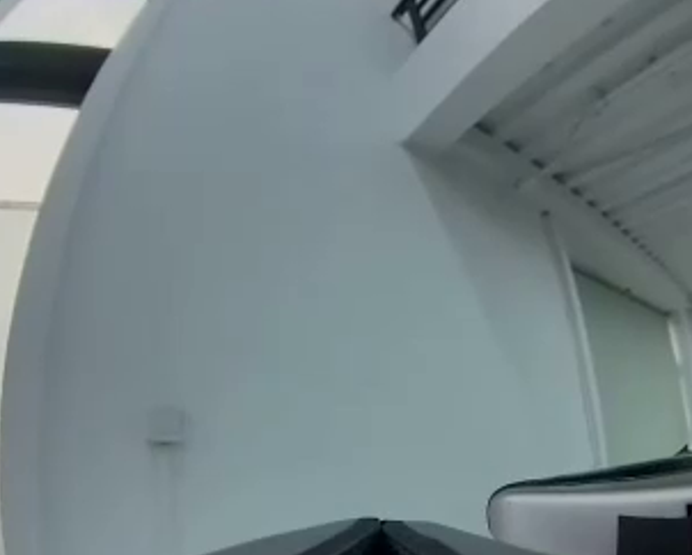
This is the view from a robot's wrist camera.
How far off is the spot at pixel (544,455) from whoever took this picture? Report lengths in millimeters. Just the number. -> 1162
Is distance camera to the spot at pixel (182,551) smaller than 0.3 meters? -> no
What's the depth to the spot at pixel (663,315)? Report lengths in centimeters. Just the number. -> 337
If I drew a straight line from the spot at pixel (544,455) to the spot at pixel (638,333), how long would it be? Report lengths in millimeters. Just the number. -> 2390
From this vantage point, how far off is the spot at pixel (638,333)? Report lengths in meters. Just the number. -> 2.58
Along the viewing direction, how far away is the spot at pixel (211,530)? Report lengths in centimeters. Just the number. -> 60
